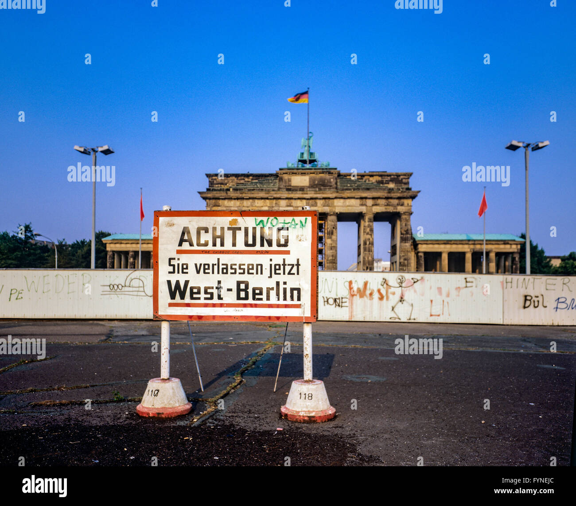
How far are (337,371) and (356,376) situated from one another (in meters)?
0.46

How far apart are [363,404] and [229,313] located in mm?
1962

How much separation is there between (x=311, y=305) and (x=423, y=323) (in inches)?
511

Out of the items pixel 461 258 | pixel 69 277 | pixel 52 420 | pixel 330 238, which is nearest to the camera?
pixel 52 420

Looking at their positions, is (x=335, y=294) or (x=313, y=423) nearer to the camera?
(x=313, y=423)

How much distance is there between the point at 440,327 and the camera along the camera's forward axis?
15.9 meters

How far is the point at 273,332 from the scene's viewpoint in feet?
43.6

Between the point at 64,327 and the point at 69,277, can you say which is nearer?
the point at 64,327

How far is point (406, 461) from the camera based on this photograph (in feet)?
11.6

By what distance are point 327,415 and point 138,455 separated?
1999mm

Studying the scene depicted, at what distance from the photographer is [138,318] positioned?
16750mm

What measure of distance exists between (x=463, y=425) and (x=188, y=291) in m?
3.33

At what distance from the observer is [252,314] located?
16.8ft

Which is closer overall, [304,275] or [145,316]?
[304,275]

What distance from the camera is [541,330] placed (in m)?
15.5

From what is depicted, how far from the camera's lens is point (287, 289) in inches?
203

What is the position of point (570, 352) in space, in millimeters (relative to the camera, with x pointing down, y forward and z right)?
(2284, 10102, 6471)

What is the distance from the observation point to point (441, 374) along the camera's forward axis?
7.24 metres

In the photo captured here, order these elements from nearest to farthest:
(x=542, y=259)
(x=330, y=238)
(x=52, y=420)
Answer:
(x=52, y=420) < (x=330, y=238) < (x=542, y=259)

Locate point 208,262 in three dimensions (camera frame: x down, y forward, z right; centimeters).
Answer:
(12, 525, -95)

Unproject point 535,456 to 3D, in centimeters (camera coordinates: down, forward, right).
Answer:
(169, 366, 205)

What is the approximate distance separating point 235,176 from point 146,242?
58.0 feet

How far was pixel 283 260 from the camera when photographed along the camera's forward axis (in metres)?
5.19
